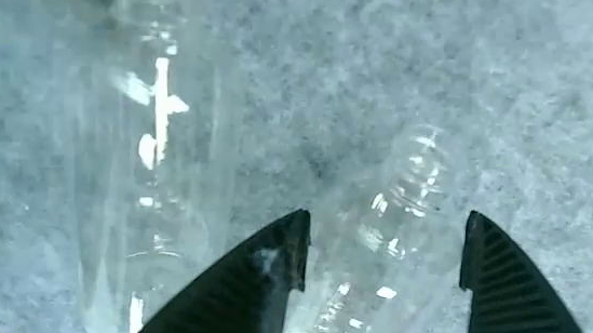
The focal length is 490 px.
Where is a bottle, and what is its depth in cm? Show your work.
Location: (151, 156)
Endpoints: (71, 142), (236, 157)
Apparent span = sqrt((236 - 71)^2 + (157 - 142)^2) = 166 px
True span: about 5.5 cm
Depth = focal length * true span / apparent span = 490 * 5.5 / 166 = 16.2 cm
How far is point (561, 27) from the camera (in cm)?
11.7
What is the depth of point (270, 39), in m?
0.13
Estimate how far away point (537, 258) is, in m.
0.15
